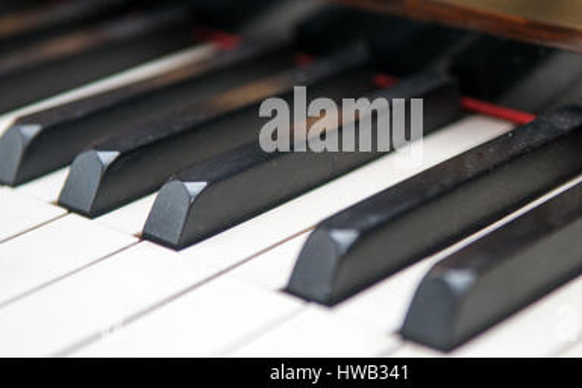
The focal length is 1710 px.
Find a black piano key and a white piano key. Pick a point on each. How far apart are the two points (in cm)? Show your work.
Black piano key: pixel (443, 203), depth: about 36.0 cm
White piano key: pixel (338, 194), depth: about 39.1 cm
Offset in the image plane: about 2.2 cm
Depth offset = 39.1 - 36.0 = 3.1 cm
Straight-line distance = sqrt(offset in the image plane^2 + depth offset^2) = sqrt(2.2^2 + 3.1^2) = 3.8 cm
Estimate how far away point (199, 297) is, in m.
0.350
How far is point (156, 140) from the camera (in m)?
0.401
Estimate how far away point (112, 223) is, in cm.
38.4
